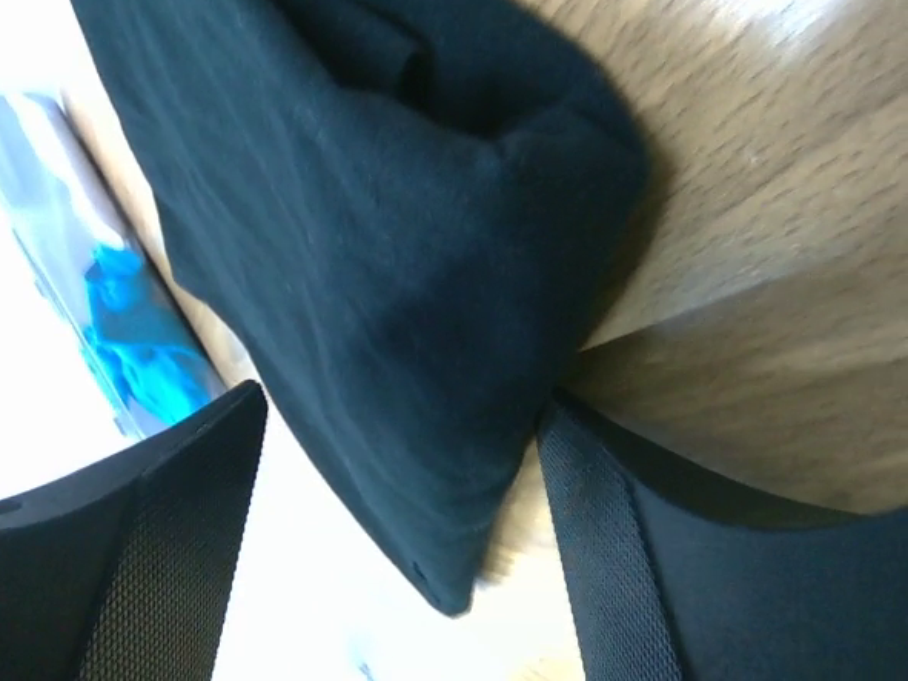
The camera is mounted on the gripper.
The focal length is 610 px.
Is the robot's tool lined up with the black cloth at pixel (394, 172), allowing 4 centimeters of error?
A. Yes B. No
B
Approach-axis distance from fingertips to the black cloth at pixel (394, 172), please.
1.3 centimeters
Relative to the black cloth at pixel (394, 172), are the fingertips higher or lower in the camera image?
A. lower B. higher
A
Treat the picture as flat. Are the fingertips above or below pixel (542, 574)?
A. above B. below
A
